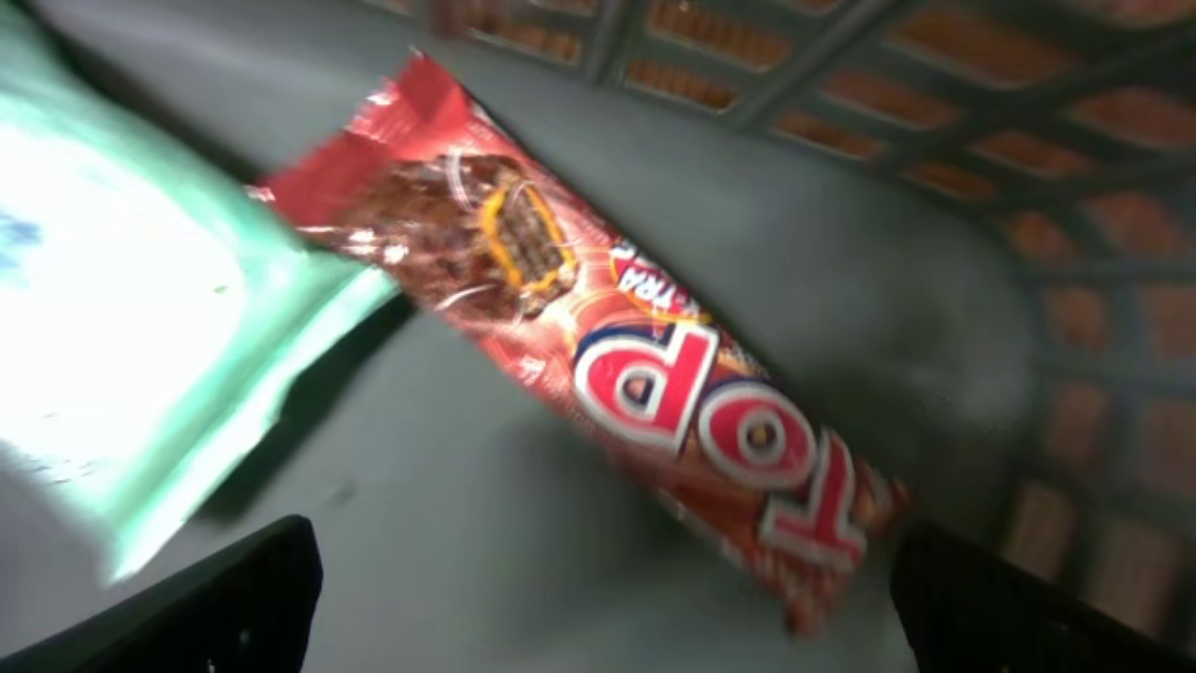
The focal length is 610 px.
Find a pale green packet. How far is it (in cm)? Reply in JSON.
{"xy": [172, 301], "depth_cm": 12.4}
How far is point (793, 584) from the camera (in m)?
0.158
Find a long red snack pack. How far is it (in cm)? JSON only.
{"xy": [421, 195], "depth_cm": 13.8}
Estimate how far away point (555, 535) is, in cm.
16.4
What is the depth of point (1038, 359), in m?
0.166
